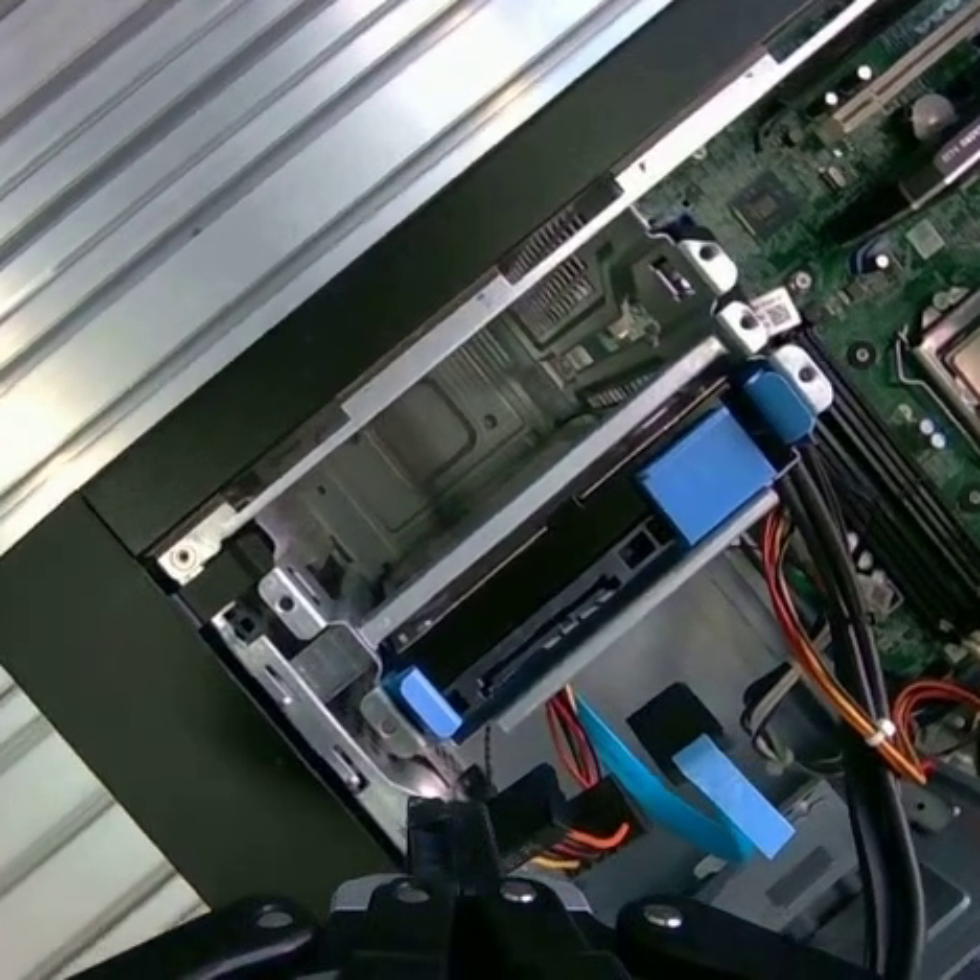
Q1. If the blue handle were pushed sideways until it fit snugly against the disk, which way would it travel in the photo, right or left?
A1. left

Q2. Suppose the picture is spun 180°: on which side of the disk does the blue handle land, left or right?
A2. left

